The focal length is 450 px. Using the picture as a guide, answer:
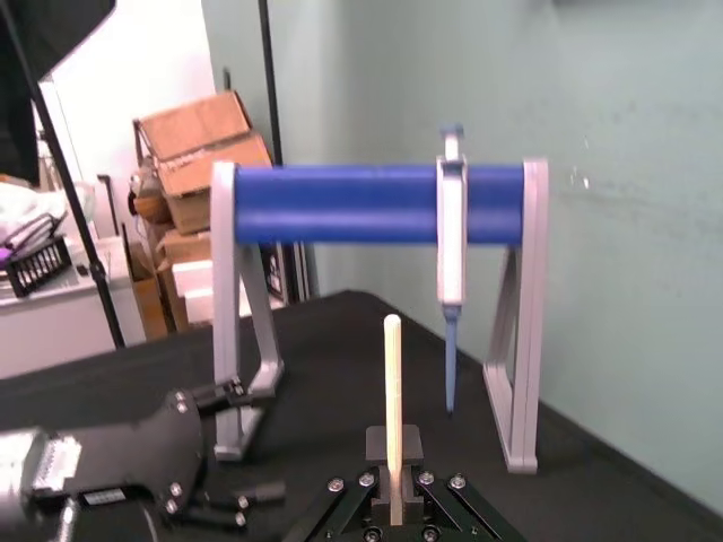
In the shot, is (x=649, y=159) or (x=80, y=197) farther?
(x=80, y=197)

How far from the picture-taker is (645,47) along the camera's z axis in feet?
1.901

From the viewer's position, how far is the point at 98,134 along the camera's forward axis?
2.168 m

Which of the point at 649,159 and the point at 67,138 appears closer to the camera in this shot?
the point at 649,159

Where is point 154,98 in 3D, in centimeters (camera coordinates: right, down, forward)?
(-107.9, -91.5, 225.0)

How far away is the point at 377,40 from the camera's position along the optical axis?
1.058 metres

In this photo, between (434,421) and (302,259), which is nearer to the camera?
(434,421)

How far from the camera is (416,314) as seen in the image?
117.9 cm

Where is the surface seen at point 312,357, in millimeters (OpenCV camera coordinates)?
(-73, 109, 610)

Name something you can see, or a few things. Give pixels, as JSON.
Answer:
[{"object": "thermometer", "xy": [391, 384]}]

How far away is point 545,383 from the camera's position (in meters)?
0.857

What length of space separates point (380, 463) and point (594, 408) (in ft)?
2.468

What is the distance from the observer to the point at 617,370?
2.353ft

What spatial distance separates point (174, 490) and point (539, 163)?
0.368m

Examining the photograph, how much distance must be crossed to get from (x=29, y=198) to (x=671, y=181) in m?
1.412

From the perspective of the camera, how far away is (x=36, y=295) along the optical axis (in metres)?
0.990

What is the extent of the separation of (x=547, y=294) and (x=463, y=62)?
0.467 meters

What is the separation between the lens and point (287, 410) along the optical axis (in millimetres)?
507
